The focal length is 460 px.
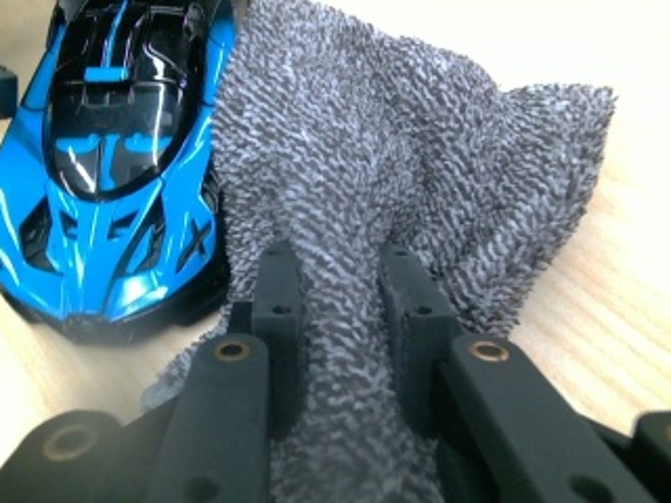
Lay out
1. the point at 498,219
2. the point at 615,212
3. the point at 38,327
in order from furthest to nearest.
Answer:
the point at 615,212 > the point at 38,327 > the point at 498,219

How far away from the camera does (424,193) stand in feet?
0.324

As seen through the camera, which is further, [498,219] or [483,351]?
[498,219]

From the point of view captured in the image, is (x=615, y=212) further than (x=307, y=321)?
Yes

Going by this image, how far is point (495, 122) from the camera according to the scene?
100 millimetres

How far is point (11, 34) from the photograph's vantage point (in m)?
0.170

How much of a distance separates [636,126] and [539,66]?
0.037 m

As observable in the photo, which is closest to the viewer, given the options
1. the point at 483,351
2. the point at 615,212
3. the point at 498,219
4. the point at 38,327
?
the point at 483,351

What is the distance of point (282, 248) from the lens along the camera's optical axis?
0.085 meters

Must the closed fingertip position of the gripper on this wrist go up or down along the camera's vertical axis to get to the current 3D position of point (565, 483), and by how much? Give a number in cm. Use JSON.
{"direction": "down", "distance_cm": 1.7}

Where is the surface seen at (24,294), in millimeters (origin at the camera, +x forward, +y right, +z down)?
(106, -77, 11)

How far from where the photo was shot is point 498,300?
0.093 m

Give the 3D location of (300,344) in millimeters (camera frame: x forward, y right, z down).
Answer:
(71, -6, 15)

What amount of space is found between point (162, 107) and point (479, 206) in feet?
0.275

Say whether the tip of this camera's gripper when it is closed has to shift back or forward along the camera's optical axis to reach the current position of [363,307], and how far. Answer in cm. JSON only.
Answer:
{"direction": "back", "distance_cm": 3.4}

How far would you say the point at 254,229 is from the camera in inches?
3.70

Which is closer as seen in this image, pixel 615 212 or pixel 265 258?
pixel 265 258

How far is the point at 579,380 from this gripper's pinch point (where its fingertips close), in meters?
0.067

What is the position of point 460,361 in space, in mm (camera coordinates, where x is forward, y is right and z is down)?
(67, 18, 16)

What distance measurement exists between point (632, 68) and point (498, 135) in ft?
0.339

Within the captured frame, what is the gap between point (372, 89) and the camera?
0.336 feet

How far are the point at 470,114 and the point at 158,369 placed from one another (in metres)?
0.098

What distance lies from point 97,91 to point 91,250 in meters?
0.043

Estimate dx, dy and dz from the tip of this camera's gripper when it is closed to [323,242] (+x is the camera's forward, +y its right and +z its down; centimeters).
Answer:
(-3.0, -0.1, -0.8)

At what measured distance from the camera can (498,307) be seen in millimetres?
93

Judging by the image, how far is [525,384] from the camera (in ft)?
0.208
